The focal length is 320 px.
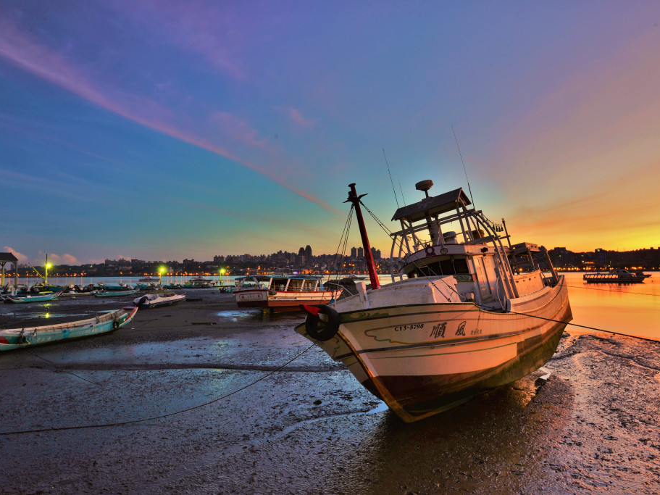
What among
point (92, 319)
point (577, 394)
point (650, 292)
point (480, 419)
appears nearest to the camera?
point (480, 419)

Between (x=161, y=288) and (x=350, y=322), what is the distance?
209 ft

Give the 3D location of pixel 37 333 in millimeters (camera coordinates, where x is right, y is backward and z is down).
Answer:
(-13891, -15541, 4123)

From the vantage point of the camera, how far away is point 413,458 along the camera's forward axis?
5943mm

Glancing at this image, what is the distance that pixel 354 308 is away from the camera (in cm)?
739

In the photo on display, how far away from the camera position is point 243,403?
8.74 metres

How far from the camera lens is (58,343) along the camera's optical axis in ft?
54.3

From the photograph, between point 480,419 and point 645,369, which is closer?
point 480,419

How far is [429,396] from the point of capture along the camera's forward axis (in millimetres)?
7207

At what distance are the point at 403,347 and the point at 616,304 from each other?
183ft

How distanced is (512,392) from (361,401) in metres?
4.54

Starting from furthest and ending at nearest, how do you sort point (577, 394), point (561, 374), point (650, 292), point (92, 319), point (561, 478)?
point (650, 292)
point (92, 319)
point (561, 374)
point (577, 394)
point (561, 478)

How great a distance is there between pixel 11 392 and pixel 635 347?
26008mm

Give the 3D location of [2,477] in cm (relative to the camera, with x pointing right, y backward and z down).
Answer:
(-533, -533, 376)

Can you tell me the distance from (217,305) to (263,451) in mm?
35384

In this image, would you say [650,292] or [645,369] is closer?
[645,369]

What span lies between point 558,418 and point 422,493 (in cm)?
494

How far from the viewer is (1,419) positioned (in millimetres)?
7550

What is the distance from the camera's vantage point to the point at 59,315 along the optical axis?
91.6 feet

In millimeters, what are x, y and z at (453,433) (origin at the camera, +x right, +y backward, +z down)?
(2645, -6925, 4004)

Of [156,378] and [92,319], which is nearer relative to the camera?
[156,378]

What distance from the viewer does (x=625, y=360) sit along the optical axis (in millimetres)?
13683

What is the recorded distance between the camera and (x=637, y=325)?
2779cm
